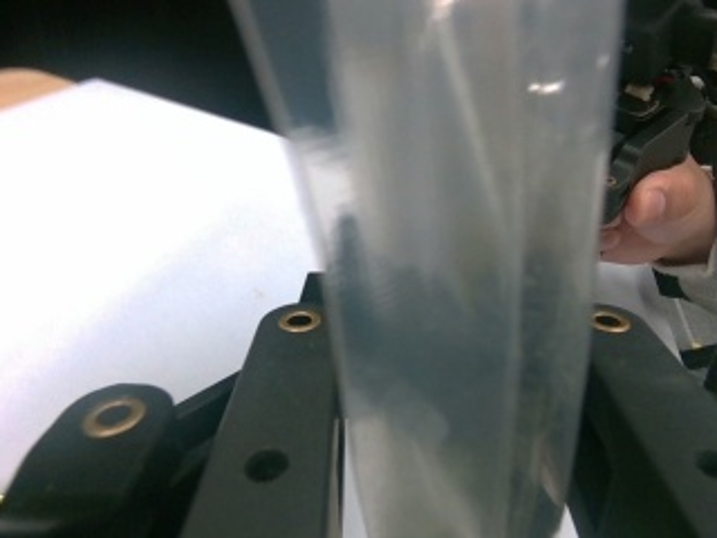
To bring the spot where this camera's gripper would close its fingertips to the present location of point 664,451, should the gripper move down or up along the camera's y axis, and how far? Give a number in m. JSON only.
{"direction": "down", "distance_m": 0.024}

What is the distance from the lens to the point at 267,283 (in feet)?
0.937

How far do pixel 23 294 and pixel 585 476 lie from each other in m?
0.267

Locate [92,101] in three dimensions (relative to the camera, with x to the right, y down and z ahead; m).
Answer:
(-0.219, -0.139, 0.419)

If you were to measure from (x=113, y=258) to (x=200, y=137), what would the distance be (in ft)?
0.545

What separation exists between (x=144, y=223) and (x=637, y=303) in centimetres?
33.9

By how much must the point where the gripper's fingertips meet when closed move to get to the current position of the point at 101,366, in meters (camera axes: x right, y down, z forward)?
(-0.126, 0.048, 0.116)

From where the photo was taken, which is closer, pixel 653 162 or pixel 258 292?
pixel 653 162

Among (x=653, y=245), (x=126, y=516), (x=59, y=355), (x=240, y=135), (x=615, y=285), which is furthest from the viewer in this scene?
(x=240, y=135)

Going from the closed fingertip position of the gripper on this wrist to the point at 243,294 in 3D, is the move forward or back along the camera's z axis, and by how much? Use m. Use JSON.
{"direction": "forward", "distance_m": 0.168}

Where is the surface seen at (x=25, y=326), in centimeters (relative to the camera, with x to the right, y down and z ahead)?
(-15.1, 2.6, 23.3)

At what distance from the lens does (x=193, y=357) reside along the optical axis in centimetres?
23.6

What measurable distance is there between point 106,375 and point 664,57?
0.906 ft

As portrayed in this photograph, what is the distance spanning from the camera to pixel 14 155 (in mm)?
337

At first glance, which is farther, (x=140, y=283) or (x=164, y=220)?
(x=164, y=220)

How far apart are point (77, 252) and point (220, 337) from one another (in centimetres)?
10.0

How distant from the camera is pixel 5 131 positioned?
1.177ft

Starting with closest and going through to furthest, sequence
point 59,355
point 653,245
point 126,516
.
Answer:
1. point 126,516
2. point 59,355
3. point 653,245

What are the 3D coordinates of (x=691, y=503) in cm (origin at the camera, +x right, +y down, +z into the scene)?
(3.1, 2.2, 4.3)

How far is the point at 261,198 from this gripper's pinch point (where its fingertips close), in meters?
0.265

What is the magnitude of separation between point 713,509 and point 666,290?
1.123 ft

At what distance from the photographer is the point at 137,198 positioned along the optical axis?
1.070ft

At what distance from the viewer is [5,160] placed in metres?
0.331

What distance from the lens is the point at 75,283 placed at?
25.9cm

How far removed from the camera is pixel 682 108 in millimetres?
201

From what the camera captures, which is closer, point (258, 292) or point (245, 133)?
point (258, 292)

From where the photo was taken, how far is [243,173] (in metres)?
0.378
